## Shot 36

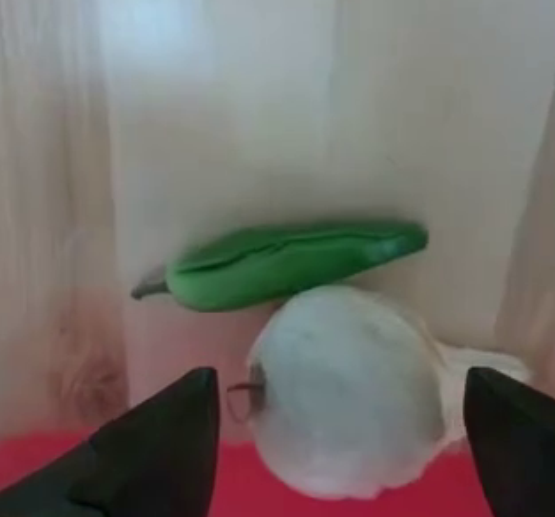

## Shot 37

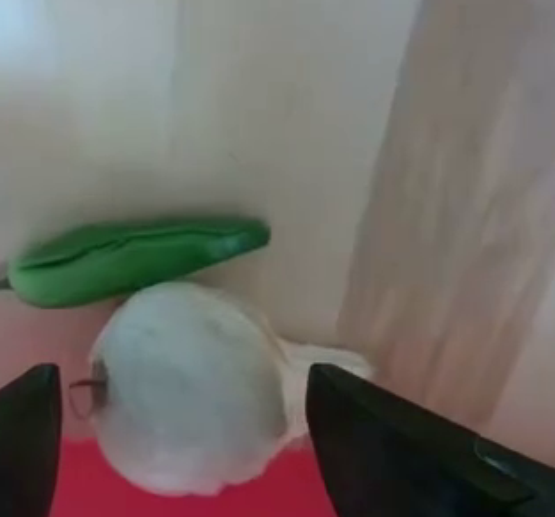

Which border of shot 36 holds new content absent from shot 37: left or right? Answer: left
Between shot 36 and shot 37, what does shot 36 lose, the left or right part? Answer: right
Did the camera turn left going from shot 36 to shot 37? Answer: no
